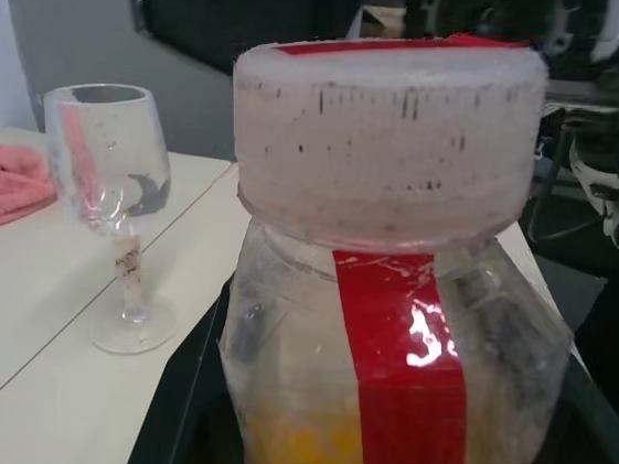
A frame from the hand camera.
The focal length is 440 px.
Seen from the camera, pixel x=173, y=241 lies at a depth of 44.4 cm.
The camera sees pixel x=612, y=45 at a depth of 12.2 cm.
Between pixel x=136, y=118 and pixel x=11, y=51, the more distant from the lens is pixel x=11, y=51.
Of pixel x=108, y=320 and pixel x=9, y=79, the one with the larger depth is pixel x=9, y=79.
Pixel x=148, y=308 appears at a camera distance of 35.1 cm.
